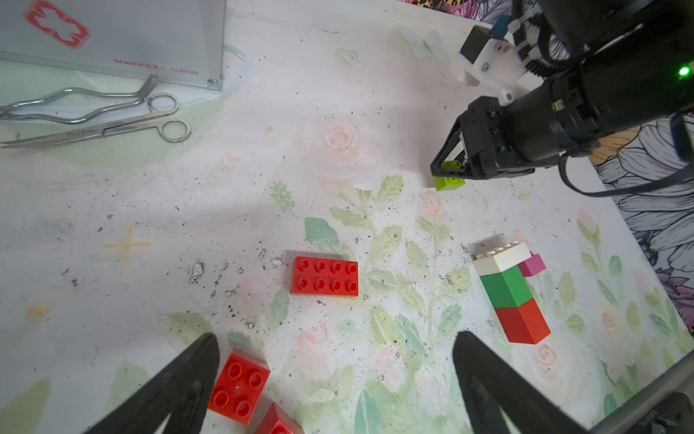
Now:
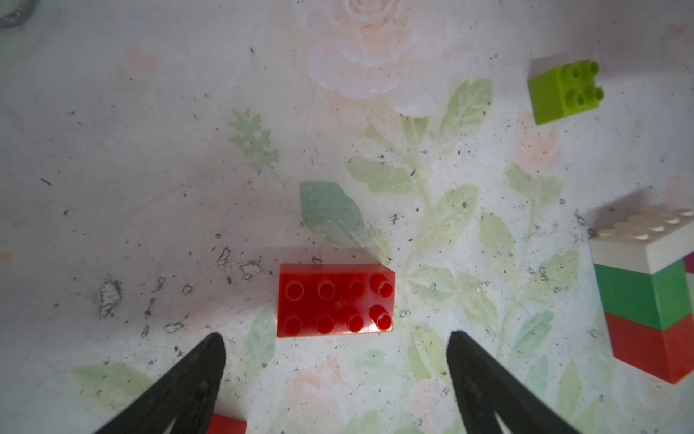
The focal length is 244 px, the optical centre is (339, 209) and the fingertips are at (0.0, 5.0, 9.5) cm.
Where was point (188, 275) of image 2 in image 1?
[242, 262]
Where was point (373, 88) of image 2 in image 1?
[342, 175]
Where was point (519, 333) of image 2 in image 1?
[440, 318]
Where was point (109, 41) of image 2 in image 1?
[219, 150]
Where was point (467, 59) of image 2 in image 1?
[388, 165]
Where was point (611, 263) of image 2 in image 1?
[485, 272]
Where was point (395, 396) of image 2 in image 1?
[364, 355]
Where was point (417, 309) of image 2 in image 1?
[373, 295]
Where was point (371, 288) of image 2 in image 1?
[345, 269]
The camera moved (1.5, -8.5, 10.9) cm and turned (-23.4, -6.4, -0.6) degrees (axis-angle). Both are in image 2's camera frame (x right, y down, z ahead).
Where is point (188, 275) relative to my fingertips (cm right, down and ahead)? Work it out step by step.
Same point in image 1: (242, 262)
Lens distortion: small
Corrected for the turn = (242, 262) rotated by (23.4, 6.4, 0.6) degrees = (273, 160)
Disparity in y = 160 - 275 = -115 px
Pixels from centre = 160 - 209 = -49 px
Depth = (focal length × move down - pixels from centre × move ahead) / disparity = (244 × (-8.5) - (-49) × 10.9) / (-115) = (-2074 - (-534.1)) / (-115) = -1539.9 / (-115) = 13.4 cm
Right of the camera ≈ -8.3 cm
Down from the camera ≈ 3.4 cm
Offset = (right, down, depth) - fingertips = (-8.3, 3.4, 13.4) - (0.0, 5.0, 9.5) = (-8.3, -1.6, 3.9) cm
Would closing now pinch that exact spot? no
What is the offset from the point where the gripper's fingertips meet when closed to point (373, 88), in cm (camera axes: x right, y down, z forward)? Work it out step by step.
Same point in image 1: (342, 175)
Lens distortion: small, but non-square pixels can throw off triangulation
Depth by eye ≈ 15.4 cm
Right of the camera ≈ 2.2 cm
Down from the camera ≈ -7.2 cm
Offset = (right, down, depth) - fingertips = (2.2, -7.2, 15.4) - (0.0, 5.0, 9.5) = (2.2, -12.2, 5.9) cm
Would closing now pinch that exact spot? no
